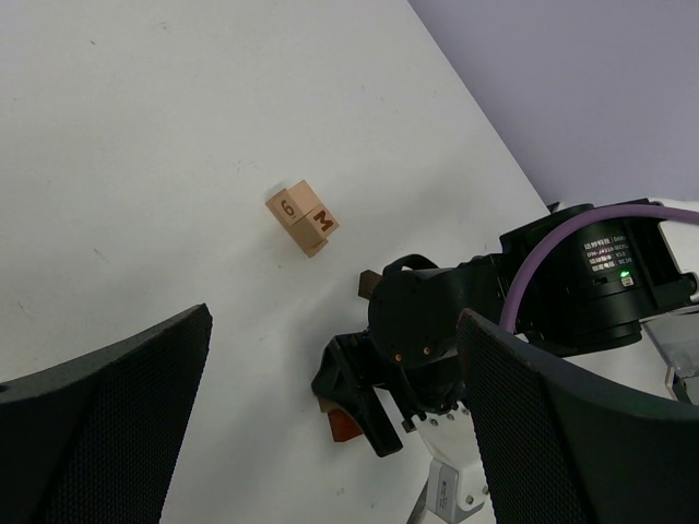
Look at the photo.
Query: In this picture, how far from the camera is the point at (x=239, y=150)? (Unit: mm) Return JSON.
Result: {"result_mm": 451}
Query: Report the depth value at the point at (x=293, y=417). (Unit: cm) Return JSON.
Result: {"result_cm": 39.2}
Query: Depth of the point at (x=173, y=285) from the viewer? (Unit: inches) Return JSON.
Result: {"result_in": 14.3}
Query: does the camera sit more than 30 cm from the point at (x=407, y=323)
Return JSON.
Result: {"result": false}
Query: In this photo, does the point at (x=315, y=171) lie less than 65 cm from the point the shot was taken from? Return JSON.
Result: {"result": true}
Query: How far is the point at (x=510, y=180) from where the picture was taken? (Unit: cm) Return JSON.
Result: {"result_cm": 80.4}
